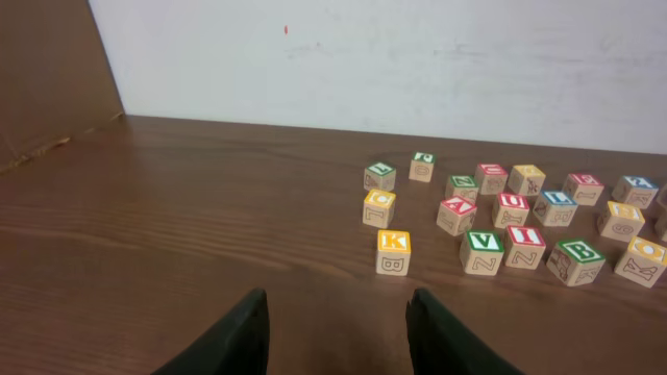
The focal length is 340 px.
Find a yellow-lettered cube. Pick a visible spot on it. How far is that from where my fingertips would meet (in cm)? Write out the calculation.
Where the fingertips would meet: at (332, 308), depth ≈ 9.5 cm
Yellow-lettered cube: at (380, 199), depth ≈ 37.8 cm
Ahead = object depth − fingertip depth = 37.8 − 9.5 = 28.3 cm
Right of the fingertips ≈ 5.1 cm
Down from the fingertips ≈ -2.1 cm
Distance = √(ahead² + right² + down²) = √(28.3² + 5.1² + (-2.1)²) = 28.8 cm
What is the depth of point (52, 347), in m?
0.256
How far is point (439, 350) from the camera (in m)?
0.068
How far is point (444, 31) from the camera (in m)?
0.514
